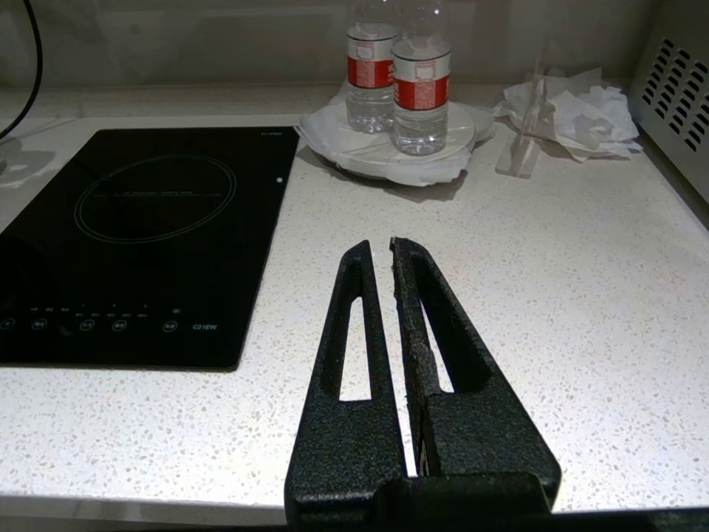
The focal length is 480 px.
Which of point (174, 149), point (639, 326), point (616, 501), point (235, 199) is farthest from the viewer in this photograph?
point (174, 149)

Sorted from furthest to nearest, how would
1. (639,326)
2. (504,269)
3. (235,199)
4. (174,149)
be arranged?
1. (174,149)
2. (235,199)
3. (504,269)
4. (639,326)

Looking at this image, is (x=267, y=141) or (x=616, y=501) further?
(x=267, y=141)

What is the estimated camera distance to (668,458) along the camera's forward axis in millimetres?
314

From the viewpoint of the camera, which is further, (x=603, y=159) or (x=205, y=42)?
(x=205, y=42)

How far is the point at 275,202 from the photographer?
1.773ft

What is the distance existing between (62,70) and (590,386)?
79.9 centimetres

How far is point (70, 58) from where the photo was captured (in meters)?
0.692

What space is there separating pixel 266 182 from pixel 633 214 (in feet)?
1.345

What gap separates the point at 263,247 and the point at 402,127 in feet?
0.695

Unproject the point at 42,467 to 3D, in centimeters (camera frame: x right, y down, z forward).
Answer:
(-21.3, 13.7, 32.2)

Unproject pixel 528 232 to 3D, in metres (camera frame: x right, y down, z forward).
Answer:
(0.178, -0.035, 0.492)

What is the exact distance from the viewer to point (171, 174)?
59.2cm

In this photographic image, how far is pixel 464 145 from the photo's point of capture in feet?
1.843

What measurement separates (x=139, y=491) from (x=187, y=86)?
59.4 cm

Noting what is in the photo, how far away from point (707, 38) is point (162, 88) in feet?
2.257

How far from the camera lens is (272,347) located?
15.38 inches

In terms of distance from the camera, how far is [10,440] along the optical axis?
13.24 inches

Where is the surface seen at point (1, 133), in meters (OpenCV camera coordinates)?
(-0.507, -0.190, 0.678)

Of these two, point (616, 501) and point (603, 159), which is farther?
point (603, 159)

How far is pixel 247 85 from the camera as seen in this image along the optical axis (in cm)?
71.0

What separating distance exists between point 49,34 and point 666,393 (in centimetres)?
84.8

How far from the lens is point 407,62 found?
491 mm
